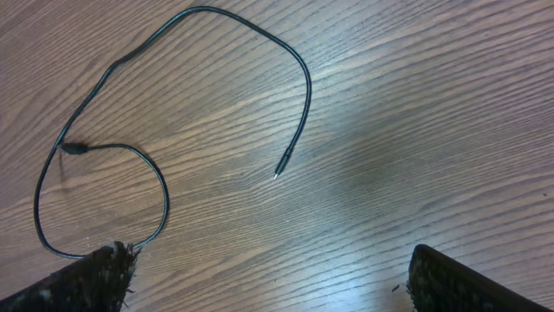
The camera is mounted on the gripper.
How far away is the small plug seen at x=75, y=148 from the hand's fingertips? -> I estimate 37.0cm.
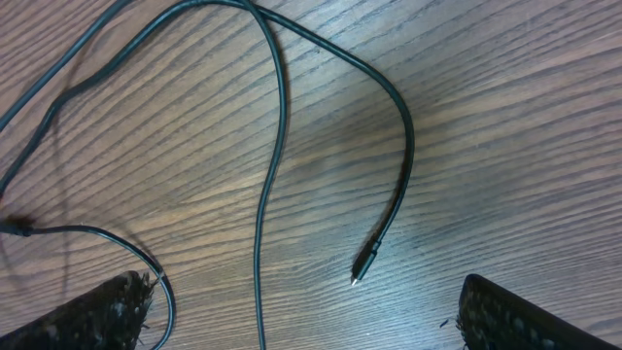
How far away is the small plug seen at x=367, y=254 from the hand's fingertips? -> I estimate 11.6cm.
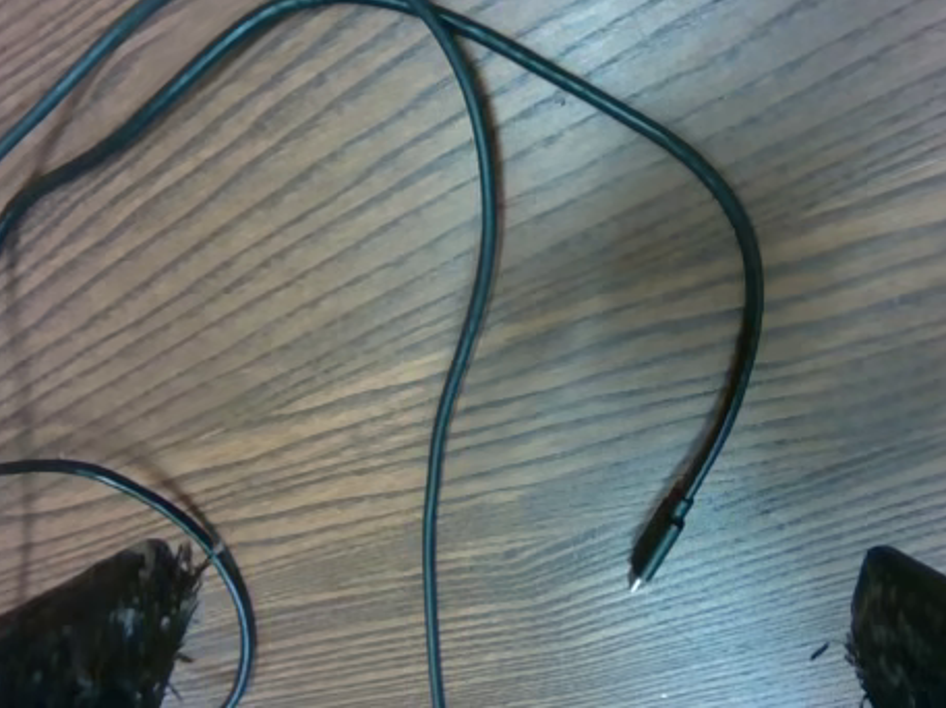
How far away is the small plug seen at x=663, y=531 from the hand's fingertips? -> I estimate 12.0cm.
